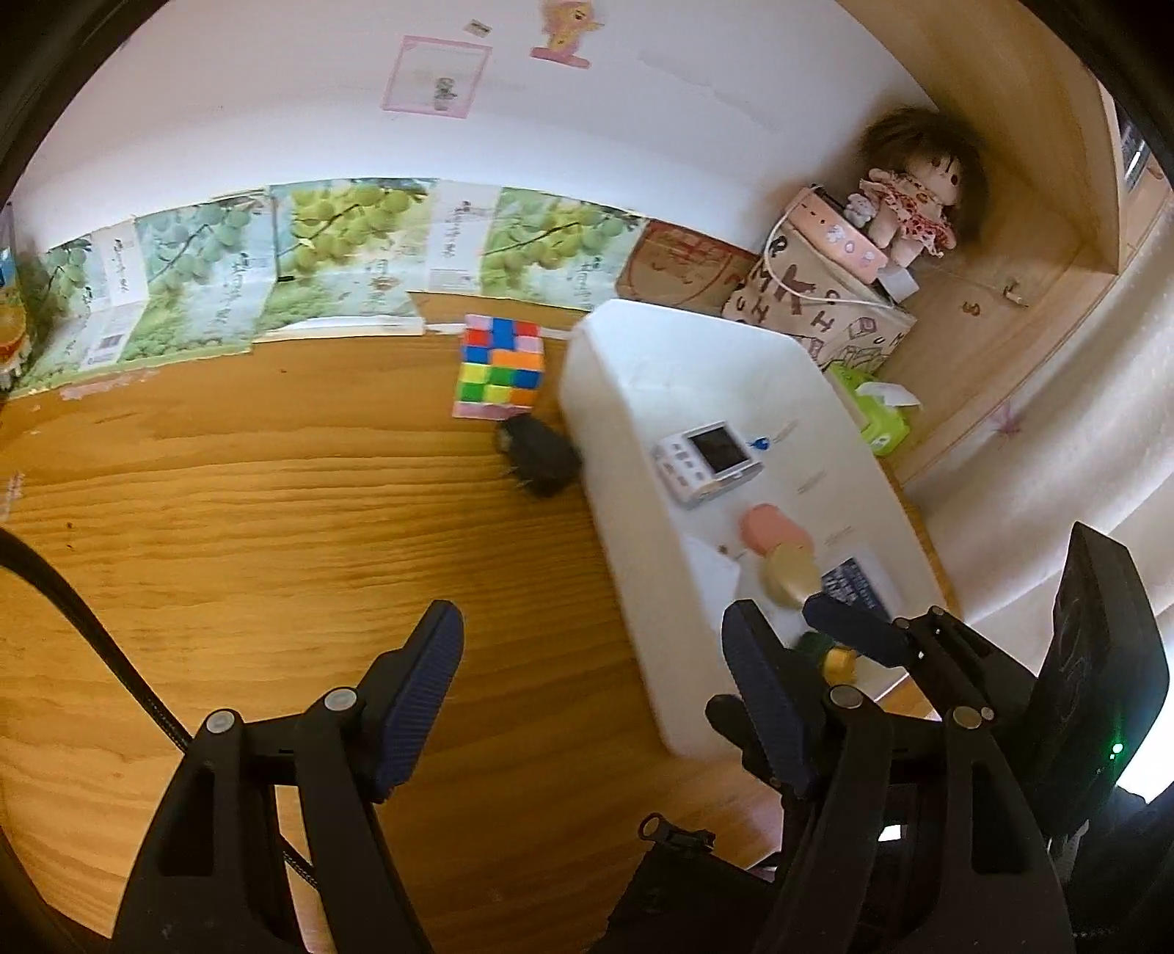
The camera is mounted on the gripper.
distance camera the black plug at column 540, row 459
I'd estimate 29.4cm.
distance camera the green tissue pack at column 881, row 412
I'd estimate 44.8cm.
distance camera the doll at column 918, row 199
I'd estimate 32.5cm.
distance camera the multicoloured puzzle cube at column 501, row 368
I'd estimate 28.5cm.
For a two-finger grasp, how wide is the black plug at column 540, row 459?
Roughly 4.6cm.
